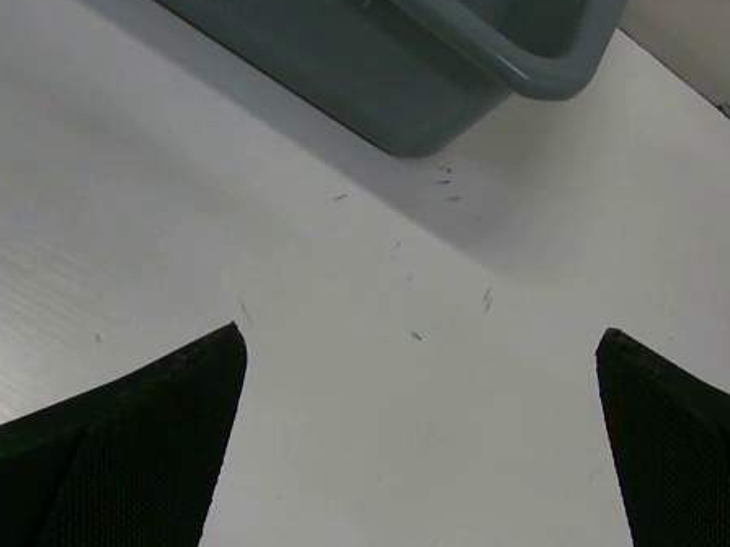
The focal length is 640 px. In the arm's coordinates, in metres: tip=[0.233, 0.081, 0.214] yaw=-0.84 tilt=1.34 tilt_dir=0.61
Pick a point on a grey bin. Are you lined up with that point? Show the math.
Grey bin: pixel (405, 43)
Spot straight below the gripper: (241, 455)
Gap right in the picture ≈ 0.037 m
Gap up in the picture ≈ 0.195 m
Picture right, in the arm's axes = (cos(yaw), sin(yaw)) = (cos(-0.84), sin(-0.84)) = (0.667, -0.745)
Picture up, in the arm's axes = (-sin(yaw), cos(yaw)) = (0.745, 0.667)
Move = gap right × picture right + gap up × picture up = 0.037 × (0.667, -0.745) + 0.195 × (0.745, 0.667) = (0.170, 0.103) m
Goal = tip + move = (0.233, 0.081) + (0.170, 0.103) = (0.403, 0.184) m
Distance to move = √(0.170² + 0.103²) = 0.199 m
Lined up (within 0.02 m)? 0.199 ≥ 0.02, so no
